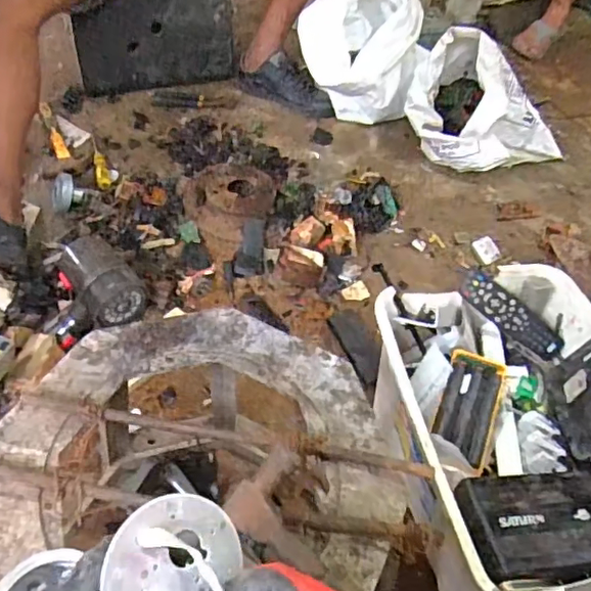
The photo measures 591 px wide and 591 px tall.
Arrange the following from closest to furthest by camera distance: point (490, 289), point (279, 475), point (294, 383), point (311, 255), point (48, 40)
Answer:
point (279, 475)
point (294, 383)
point (490, 289)
point (311, 255)
point (48, 40)

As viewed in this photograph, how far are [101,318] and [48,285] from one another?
21.0 cm

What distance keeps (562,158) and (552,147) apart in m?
0.041

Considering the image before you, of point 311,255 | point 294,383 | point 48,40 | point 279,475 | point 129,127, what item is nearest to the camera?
point 279,475

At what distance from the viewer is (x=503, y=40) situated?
183.6 cm

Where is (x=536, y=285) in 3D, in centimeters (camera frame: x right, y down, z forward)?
(36.6, -1.5, 90.5)

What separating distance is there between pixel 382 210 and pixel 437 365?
1.809ft

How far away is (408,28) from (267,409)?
0.935 metres

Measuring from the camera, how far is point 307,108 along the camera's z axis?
1.542 metres

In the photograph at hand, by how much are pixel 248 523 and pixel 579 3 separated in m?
2.171

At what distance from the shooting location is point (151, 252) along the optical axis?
119.4 cm

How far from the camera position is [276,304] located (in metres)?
1.159

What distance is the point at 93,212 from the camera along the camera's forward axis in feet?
4.074

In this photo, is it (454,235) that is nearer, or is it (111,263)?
(111,263)

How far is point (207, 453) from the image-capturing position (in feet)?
3.126

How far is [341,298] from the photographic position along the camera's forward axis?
1154 millimetres

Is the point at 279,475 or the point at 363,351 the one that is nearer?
the point at 279,475

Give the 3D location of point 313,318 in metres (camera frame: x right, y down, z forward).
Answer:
(0.034, 0.044, 1.137)

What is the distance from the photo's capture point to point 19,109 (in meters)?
1.171

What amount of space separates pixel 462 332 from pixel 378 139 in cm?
77.2

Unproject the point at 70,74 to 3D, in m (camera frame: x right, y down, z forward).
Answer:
(-0.642, -0.631, 1.666)

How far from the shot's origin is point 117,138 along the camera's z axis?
144.9cm

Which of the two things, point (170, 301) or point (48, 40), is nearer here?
point (170, 301)
